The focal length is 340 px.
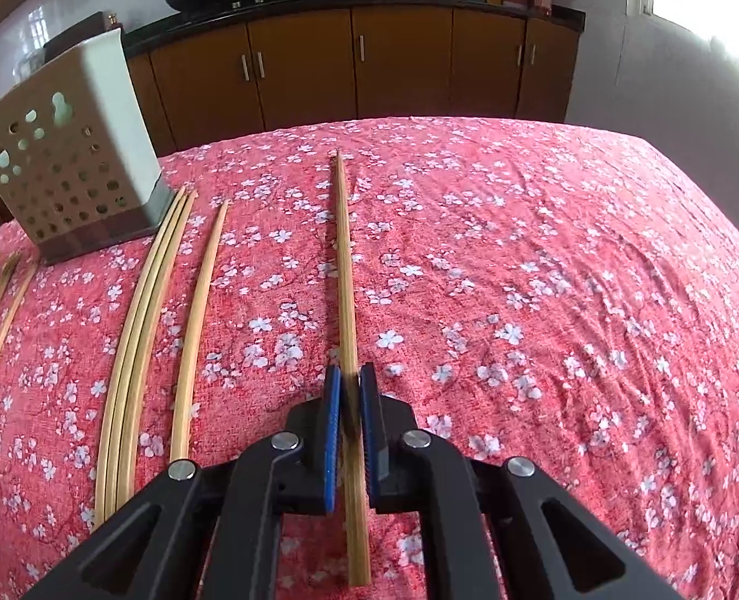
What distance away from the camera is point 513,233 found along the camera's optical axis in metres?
0.193

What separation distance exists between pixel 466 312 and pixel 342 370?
0.210 feet

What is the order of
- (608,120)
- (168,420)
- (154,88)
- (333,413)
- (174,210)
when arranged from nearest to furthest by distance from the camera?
(333,413), (168,420), (174,210), (154,88), (608,120)

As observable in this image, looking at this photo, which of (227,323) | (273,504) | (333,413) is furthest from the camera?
(227,323)

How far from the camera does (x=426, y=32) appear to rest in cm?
100.0

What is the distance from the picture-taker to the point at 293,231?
0.192m

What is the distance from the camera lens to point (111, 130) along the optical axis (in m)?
0.134

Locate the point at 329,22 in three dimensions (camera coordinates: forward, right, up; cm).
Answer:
(90.0, -12.7, 100.1)

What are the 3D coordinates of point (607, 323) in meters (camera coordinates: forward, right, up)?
(0.145, 0.126, -0.013)

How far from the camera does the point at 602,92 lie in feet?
3.610

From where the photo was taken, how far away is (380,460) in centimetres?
7.1

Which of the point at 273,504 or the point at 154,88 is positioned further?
the point at 154,88

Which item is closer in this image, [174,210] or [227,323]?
[227,323]

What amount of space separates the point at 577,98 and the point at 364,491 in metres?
1.957

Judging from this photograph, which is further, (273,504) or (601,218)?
(601,218)

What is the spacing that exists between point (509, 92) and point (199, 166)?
1558 millimetres

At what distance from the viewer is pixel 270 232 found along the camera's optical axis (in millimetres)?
192

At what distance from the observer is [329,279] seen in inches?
6.60

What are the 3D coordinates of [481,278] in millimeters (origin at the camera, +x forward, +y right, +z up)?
(167, 58, 11)

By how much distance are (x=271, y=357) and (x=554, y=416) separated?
4.83 inches

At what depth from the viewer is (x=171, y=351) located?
139mm

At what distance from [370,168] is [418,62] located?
123.4 centimetres

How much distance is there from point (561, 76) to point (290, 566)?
1.954 m
